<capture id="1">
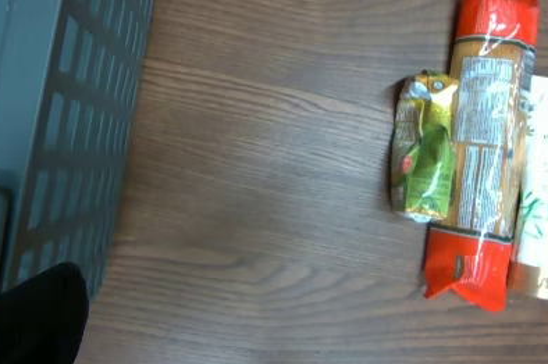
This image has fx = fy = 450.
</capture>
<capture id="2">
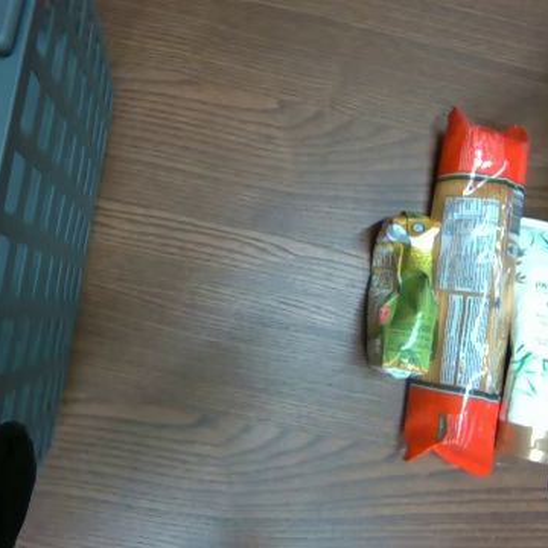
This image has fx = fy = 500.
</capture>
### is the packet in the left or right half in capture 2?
right

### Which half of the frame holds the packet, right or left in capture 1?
right

